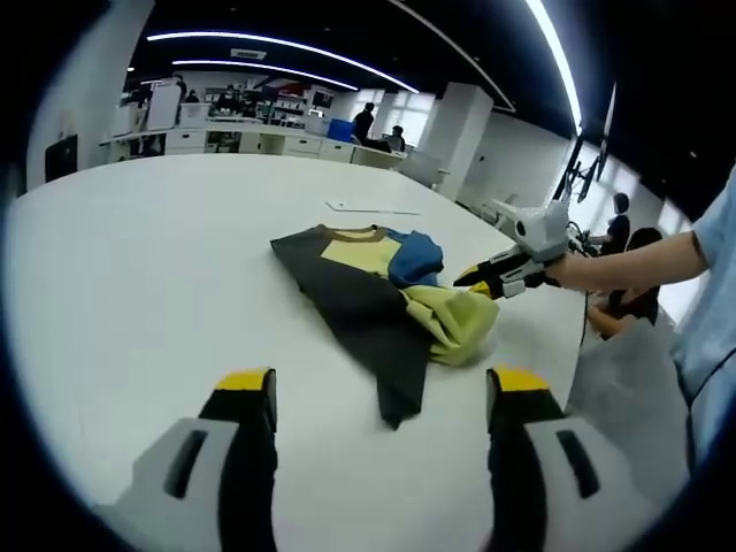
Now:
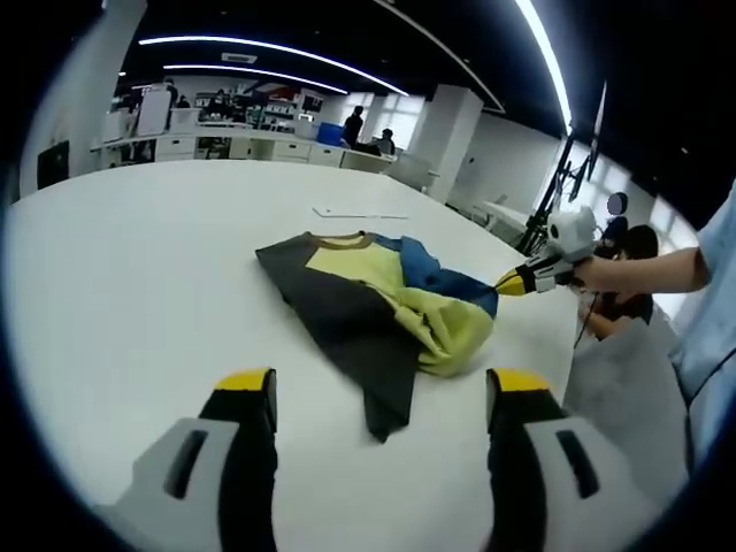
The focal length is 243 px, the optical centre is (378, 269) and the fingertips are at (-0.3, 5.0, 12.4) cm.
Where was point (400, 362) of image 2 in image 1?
[412, 352]
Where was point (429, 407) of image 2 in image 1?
[440, 396]
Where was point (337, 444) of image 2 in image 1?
[350, 432]
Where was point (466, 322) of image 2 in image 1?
[473, 313]
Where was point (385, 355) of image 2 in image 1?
[398, 346]
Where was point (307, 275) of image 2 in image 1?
[323, 266]
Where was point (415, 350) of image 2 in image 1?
[427, 341]
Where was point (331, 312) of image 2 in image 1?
[346, 302]
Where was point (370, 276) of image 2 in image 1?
[383, 268]
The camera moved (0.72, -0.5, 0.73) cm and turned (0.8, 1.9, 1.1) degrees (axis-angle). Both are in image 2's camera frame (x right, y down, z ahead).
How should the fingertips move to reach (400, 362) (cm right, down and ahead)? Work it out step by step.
Match in image 1: (412, 352)
Lens distortion: small
Without the rotation = (412, 352) rotated by (-0.8, -1.9, -1.1) degrees = (406, 355)
Shift in y = 355 − 362 = -7 px, too small to triangulate
Depth ≈ 22.9 cm
Right of the camera ≈ 2.1 cm
Down from the camera ≈ 9.2 cm
Offset = (right, down, depth) − fingertips = (2.1, 9.2, 22.9) − (-0.3, 5.0, 12.4) = (2.4, 4.2, 10.5) cm
Between the fingers? no
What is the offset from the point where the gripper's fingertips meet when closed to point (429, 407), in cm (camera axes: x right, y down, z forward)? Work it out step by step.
Match in image 1: (440, 396)
Lens distortion: too large to triangulate
Depth ≈ 20.2 cm
Right of the camera ≈ 4.9 cm
Down from the camera ≈ 13.2 cm
Offset = (right, down, depth) − fingertips = (4.9, 13.2, 20.2) − (-0.3, 5.0, 12.4) = (5.2, 8.2, 7.8) cm
Between the fingers? no
